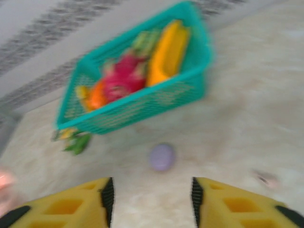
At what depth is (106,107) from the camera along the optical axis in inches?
13.56

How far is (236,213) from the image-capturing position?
5.9 cm

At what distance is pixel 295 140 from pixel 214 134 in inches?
4.52

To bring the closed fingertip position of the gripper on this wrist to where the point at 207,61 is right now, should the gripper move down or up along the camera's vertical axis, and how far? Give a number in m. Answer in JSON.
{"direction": "up", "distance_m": 0.117}

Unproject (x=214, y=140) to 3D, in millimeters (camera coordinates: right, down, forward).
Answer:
(108, 41, 322)

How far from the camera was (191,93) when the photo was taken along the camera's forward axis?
0.35 meters

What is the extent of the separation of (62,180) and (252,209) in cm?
47.4

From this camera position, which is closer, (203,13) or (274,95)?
(274,95)

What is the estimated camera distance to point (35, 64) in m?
0.60

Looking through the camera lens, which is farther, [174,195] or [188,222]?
[174,195]

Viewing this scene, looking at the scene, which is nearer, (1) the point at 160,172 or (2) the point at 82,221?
(2) the point at 82,221

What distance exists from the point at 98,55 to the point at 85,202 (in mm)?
524

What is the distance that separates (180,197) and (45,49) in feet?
1.83

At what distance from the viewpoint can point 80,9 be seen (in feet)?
1.52

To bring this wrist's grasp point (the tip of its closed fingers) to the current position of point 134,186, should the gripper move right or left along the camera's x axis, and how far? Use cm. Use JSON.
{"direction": "left", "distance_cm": 3.3}

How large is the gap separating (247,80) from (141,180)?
277mm

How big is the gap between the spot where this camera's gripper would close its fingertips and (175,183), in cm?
23.5

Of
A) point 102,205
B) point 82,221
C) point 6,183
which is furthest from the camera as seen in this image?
point 6,183

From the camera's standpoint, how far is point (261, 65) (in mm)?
360

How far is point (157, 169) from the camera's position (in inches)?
12.94

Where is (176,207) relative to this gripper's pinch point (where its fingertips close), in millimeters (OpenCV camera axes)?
(37, 107, 197)

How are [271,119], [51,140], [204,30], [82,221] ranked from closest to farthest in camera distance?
[82,221]
[271,119]
[204,30]
[51,140]

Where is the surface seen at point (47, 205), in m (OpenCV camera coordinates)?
(-0.037, 0.032, 0.066)

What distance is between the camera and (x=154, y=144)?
1.240 feet

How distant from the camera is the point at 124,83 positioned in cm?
40.5

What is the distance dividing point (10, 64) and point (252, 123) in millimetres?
716

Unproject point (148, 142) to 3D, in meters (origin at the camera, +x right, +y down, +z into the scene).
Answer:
(-0.007, 0.054, 0.388)
